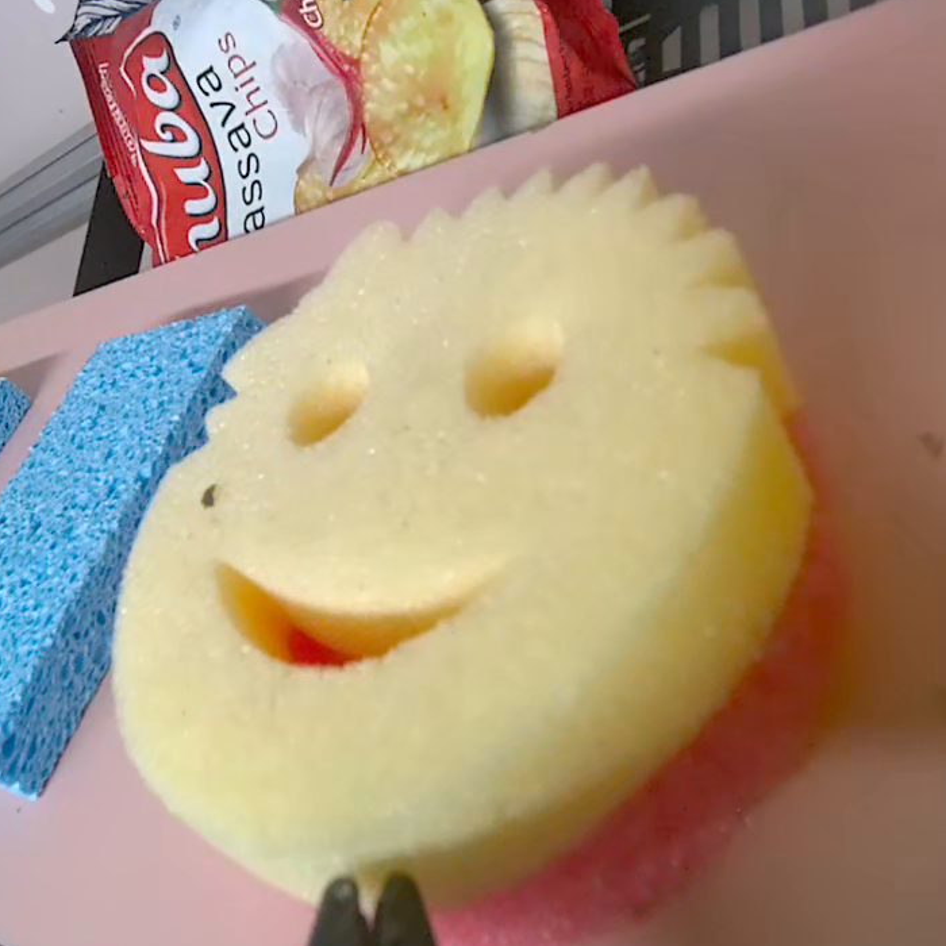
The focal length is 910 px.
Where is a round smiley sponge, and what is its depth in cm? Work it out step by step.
Location: (461, 573)
Edge pixels: (184, 820), (748, 277)
Size in the image = √((748 − 184)² + (820 − 277)²) = 783 px
Actual size ≈ 9.4 cm
Depth = focal length × actual size ÷ size in the image = 910 × 9.4 ÷ 783 = 10.9 cm
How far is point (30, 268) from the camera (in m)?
0.711
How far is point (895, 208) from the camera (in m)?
0.148
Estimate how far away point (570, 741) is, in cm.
9.2
